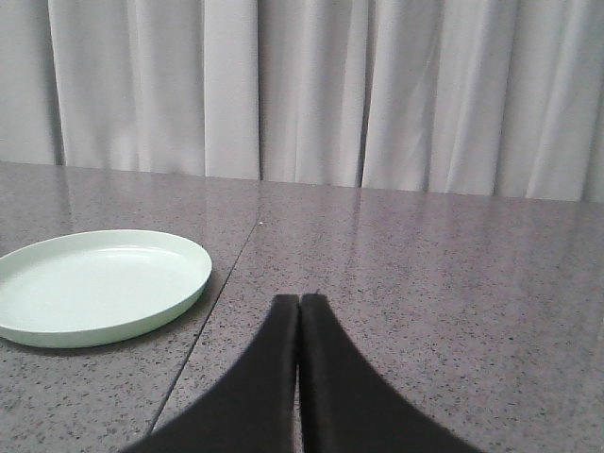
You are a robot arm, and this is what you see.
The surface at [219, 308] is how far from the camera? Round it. 0.38 meters
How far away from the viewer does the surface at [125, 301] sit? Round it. 0.38 meters
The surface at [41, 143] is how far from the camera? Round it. 0.79 meters
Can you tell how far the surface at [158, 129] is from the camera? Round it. 0.76 meters
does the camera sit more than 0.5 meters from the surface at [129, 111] Yep
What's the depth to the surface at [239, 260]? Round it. 0.47 meters
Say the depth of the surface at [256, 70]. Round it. 0.72 meters
